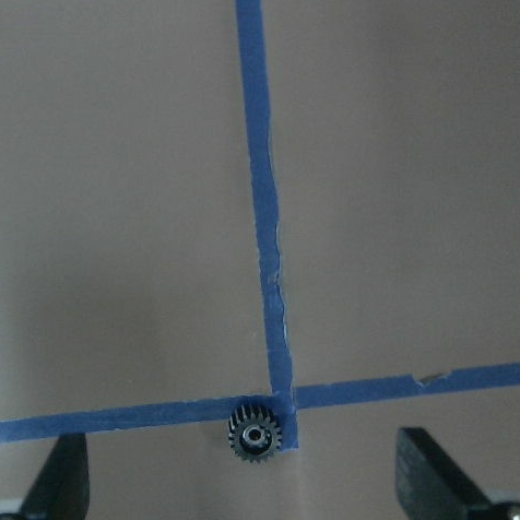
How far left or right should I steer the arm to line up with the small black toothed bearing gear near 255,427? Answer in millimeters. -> Roughly 10 millimeters to the right.
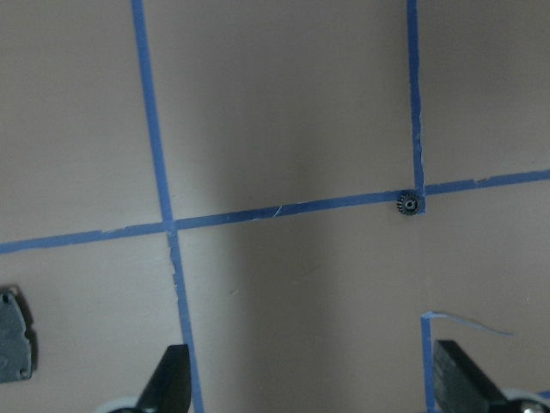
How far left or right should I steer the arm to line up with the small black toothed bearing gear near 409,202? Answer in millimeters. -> Roughly 113 millimeters to the right.
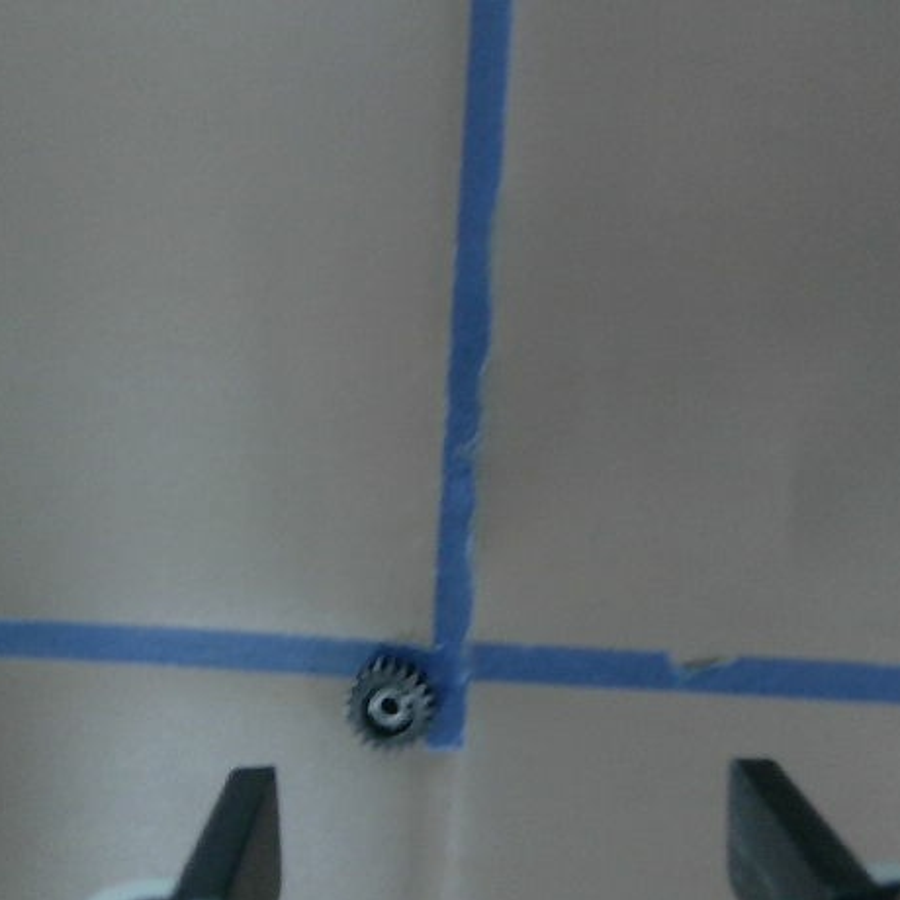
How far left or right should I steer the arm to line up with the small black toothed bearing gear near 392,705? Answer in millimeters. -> Roughly 23 millimeters to the left.
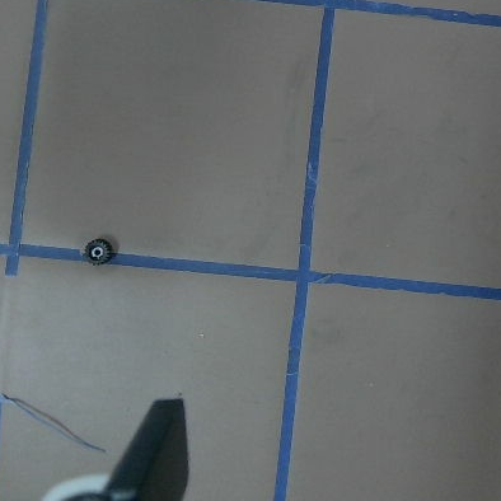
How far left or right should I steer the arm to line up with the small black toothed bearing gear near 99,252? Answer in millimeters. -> Roughly 196 millimeters to the left.
